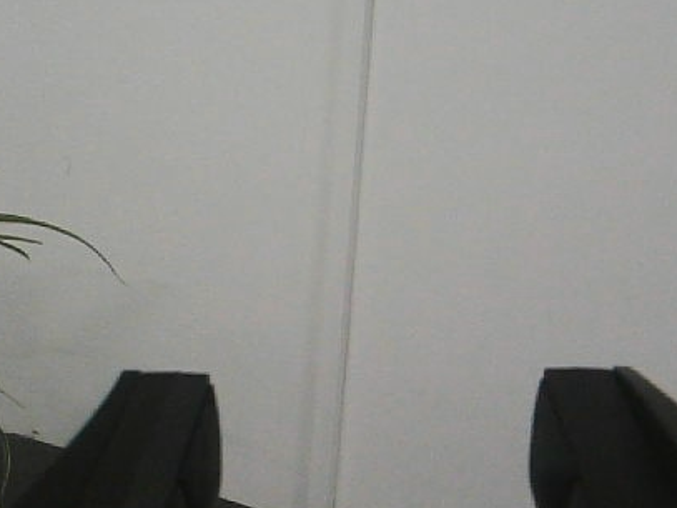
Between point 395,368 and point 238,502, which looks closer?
point 395,368

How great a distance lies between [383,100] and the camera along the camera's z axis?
0.764 metres

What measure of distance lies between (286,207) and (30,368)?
41.1 centimetres

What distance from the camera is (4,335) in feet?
3.387

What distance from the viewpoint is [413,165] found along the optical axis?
753 mm

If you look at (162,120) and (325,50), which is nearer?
(325,50)

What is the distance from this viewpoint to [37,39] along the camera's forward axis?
0.977 meters

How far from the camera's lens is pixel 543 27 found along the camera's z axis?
27.02 inches

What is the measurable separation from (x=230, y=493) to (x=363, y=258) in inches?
11.67

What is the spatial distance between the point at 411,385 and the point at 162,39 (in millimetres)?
454

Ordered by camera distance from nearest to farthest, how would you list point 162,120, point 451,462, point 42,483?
1. point 42,483
2. point 451,462
3. point 162,120

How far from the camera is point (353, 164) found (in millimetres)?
782

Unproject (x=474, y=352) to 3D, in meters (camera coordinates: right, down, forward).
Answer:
(0.122, 0.088, 0.735)

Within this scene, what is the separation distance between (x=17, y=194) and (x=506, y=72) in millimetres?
617

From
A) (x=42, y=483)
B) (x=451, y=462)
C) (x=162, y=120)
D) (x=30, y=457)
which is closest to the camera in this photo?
(x=42, y=483)

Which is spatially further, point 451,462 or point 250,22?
point 250,22

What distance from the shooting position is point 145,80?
901 mm

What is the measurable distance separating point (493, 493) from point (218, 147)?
0.433 metres

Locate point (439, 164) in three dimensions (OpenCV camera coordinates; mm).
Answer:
(92, -82, 740)

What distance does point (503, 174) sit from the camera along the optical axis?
712 millimetres

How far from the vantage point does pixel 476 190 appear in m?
0.725

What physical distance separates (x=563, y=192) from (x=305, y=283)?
27.1 cm

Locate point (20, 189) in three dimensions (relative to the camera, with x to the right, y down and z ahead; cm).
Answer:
(-37.9, -7.9, 100.4)
